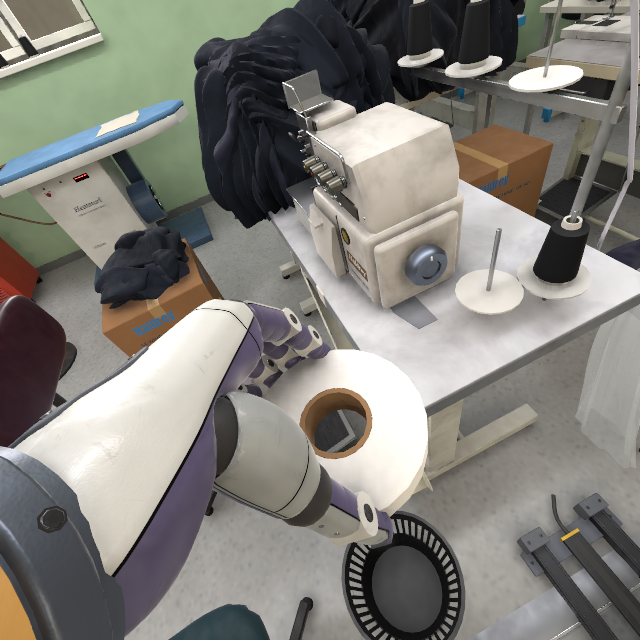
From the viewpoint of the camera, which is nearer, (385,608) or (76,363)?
(385,608)

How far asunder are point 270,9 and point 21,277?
2.775m

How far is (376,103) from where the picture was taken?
42.05 inches

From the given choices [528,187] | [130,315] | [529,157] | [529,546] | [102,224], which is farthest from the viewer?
[102,224]

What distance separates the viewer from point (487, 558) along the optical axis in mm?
1022

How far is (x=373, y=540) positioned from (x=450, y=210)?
0.633m

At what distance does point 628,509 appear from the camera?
1.019 m

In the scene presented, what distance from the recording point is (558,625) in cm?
89.6

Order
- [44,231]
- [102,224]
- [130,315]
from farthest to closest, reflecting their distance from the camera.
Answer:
1. [44,231]
2. [102,224]
3. [130,315]

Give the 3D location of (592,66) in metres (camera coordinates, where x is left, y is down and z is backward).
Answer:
(-1.020, -0.949, -1.260)

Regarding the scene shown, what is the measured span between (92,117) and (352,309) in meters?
2.826

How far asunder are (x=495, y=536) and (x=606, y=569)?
0.891 feet

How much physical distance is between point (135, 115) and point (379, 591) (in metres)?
2.800

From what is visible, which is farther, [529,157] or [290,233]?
[529,157]

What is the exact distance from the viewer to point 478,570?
1009 millimetres

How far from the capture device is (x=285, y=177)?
1034 mm

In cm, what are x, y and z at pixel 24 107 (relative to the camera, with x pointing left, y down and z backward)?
(201.3, -144.7, -229.3)

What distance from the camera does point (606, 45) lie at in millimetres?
1330

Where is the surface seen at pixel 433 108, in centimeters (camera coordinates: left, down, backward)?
(-94.2, -175.5, -279.3)

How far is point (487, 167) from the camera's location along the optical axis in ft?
4.595

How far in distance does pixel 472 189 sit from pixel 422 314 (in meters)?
0.494

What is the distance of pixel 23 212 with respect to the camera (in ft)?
8.727

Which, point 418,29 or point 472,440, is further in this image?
point 472,440
